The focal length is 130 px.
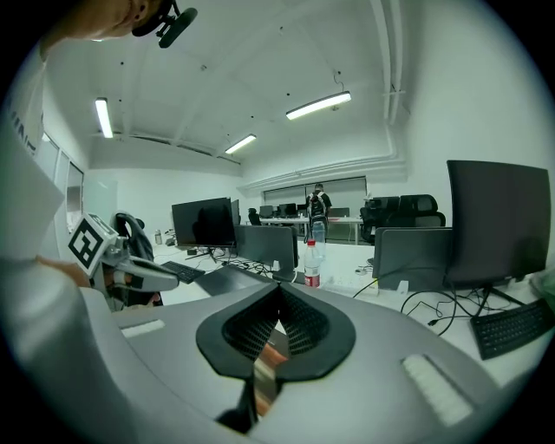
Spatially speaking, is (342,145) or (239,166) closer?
(342,145)

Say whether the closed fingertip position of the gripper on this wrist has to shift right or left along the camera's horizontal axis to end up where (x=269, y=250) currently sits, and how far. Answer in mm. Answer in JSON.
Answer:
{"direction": "left", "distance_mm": 51}

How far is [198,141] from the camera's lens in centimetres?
342.4

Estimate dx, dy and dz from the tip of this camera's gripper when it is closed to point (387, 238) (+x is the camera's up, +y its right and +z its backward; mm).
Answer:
(-15, 394, -279)

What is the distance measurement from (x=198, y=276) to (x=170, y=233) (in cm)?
256.5

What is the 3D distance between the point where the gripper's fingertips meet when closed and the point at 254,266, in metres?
0.712

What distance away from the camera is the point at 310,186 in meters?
3.918

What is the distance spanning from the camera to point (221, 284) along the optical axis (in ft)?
1.817

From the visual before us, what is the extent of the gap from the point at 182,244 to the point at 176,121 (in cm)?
346.9

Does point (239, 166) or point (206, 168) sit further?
point (239, 166)

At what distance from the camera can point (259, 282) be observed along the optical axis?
1.841 ft

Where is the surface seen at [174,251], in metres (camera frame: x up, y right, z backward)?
(-0.342, -1.087, -1.123)

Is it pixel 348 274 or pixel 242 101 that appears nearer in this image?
pixel 348 274

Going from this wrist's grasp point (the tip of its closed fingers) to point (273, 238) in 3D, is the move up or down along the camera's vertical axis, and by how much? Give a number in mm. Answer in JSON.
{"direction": "down", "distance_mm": 56}

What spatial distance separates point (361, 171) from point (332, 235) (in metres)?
1.870

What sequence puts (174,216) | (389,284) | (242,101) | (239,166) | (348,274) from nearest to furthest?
(389,284) < (348,274) < (174,216) < (242,101) < (239,166)

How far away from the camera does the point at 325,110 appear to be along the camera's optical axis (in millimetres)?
2426

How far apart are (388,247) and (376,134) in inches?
133.97

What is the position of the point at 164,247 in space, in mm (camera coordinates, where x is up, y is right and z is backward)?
(-353, -1423, -1289)

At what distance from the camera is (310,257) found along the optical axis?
18.40 inches

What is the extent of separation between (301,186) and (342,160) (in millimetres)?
1690

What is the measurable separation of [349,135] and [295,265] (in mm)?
3517

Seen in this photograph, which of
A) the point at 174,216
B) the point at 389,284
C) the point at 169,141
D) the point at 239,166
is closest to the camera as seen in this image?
the point at 389,284

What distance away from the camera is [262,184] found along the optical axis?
14.848ft

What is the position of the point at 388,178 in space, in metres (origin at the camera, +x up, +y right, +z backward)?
(0.963, 2.557, -2.461)

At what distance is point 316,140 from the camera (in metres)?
3.234

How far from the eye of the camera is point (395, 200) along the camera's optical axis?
4.439 ft
